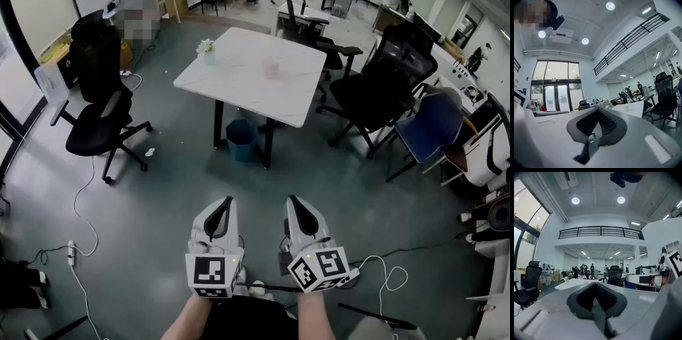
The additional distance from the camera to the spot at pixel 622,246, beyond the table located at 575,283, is 265 cm.
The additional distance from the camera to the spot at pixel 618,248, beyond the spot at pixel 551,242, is 163 cm.
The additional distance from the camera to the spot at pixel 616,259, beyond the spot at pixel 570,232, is 311 cm.
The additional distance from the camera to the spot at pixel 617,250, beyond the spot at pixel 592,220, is 94 cm.
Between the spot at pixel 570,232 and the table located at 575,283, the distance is 331 cm.
